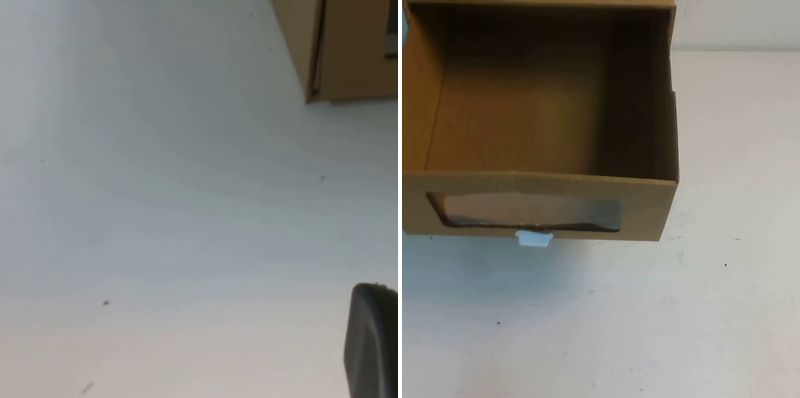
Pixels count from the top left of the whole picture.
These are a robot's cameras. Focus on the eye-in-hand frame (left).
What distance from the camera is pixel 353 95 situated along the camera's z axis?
412 millimetres

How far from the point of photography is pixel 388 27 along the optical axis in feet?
1.272

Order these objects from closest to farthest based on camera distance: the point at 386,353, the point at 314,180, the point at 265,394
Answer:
the point at 386,353
the point at 265,394
the point at 314,180

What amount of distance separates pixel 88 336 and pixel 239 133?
198 mm

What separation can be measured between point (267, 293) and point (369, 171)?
0.418 feet

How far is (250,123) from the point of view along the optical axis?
411 mm

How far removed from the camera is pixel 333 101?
1.410 feet

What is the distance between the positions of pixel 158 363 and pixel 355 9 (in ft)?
0.870

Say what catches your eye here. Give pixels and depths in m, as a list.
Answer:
- shoe box [349, 42]: 0.385 m

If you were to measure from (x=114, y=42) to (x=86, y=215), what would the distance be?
259mm

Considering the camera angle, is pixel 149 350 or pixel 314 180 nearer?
pixel 149 350

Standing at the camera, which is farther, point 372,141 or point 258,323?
point 372,141

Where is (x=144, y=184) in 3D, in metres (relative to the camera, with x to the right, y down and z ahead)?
(-0.036, -0.010, 0.358)

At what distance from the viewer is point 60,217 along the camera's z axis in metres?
0.335

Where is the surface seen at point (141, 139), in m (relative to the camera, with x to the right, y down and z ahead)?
(-0.042, -0.044, 0.401)

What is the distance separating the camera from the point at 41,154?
0.390m

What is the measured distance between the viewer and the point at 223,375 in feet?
0.817

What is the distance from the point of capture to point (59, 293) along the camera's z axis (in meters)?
0.289
